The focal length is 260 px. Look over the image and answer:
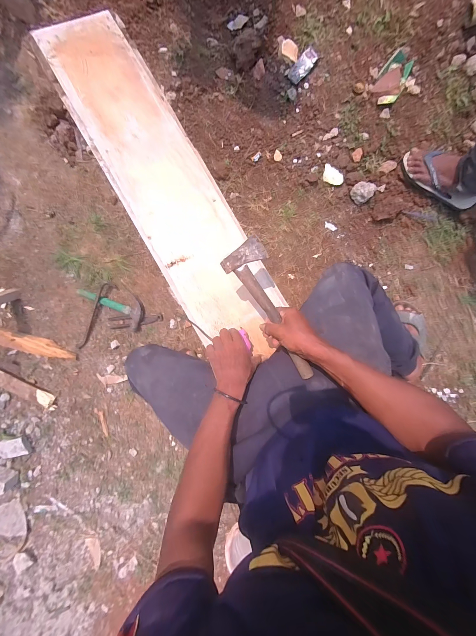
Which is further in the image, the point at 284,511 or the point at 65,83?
the point at 65,83

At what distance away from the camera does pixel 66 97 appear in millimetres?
643

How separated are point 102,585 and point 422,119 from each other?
2102 millimetres

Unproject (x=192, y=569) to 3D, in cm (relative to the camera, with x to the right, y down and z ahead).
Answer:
(-4.9, 27.0, 28.1)

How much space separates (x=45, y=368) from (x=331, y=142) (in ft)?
4.650

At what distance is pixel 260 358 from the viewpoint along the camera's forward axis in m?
0.575

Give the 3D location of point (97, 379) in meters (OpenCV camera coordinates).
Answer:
(-0.588, 0.257, 1.093)

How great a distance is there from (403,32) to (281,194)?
0.596m

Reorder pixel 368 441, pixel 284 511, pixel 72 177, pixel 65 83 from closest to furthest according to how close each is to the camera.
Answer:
pixel 284 511, pixel 368 441, pixel 65 83, pixel 72 177

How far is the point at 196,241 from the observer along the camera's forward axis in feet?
2.081

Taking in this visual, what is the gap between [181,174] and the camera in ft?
2.116

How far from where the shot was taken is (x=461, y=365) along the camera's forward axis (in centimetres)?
87.3

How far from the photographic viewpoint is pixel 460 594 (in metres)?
0.153

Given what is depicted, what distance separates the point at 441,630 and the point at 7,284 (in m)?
1.582

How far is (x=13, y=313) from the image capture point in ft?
3.780

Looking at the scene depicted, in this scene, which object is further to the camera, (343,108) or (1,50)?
(1,50)

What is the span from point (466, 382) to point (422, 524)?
916 millimetres

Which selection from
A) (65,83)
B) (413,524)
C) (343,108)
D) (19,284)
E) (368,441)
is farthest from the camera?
(19,284)

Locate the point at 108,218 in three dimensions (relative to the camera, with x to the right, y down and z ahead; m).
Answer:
(-0.524, -0.401, 1.060)

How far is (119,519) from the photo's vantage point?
109.6cm

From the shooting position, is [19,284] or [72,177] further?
[19,284]

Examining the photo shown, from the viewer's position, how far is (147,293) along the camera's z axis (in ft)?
3.433

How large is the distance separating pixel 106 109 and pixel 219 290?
0.527m
